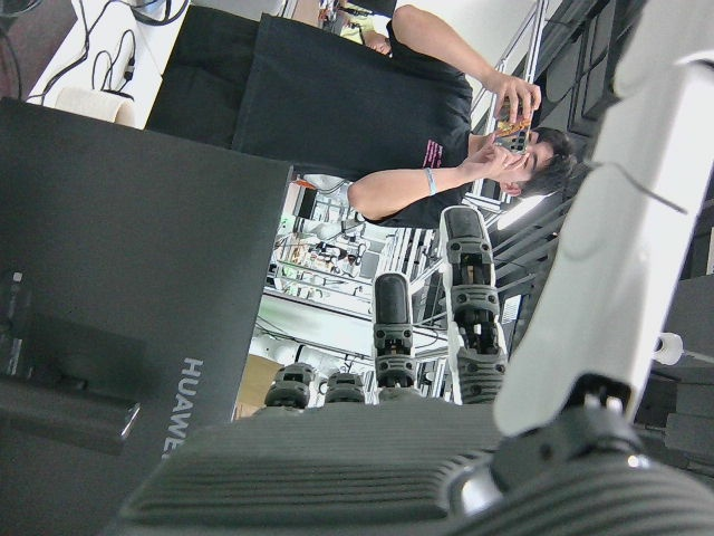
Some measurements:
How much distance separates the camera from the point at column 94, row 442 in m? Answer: About 0.509 m.
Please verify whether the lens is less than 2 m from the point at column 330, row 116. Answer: yes
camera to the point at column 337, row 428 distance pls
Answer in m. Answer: Around 0.098 m.
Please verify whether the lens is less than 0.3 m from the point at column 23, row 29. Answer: no
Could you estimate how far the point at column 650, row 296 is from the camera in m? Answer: That's 0.077 m.
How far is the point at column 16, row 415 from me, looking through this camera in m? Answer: That's 0.506 m.
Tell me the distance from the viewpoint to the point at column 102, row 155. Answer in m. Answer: It's 0.540 m away.
